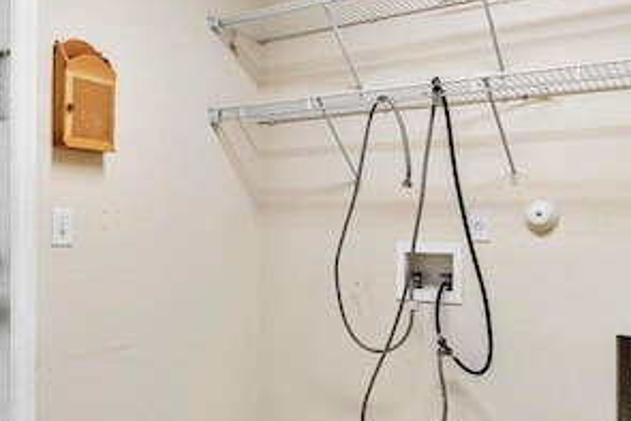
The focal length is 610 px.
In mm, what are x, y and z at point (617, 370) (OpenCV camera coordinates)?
(1011, 539, 1983)

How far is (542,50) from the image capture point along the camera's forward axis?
2.16 meters

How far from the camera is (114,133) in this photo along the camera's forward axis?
213 cm

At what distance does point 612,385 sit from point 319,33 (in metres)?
1.80

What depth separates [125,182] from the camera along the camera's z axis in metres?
2.22

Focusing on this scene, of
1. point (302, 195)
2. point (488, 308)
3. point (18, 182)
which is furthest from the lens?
point (302, 195)

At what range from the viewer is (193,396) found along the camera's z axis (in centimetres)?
246

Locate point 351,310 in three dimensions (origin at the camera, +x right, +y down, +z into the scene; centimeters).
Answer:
(16, 42, 254)

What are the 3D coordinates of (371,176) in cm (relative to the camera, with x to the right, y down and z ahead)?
(23, -13, 251)

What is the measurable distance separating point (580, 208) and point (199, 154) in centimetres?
146

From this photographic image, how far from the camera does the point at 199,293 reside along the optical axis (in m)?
2.50

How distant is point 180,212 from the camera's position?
95.6 inches

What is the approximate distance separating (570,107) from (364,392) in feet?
4.46

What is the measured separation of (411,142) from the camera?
2409mm

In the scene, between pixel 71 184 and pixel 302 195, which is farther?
pixel 302 195

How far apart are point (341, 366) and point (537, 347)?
0.84 m

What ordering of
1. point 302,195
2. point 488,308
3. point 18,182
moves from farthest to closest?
point 302,195
point 488,308
point 18,182

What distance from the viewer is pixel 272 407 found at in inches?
108

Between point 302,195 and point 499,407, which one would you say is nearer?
point 499,407

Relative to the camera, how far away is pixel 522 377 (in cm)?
215

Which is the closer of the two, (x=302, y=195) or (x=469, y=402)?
(x=469, y=402)

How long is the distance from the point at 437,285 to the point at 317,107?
82cm

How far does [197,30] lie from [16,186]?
1.02 m
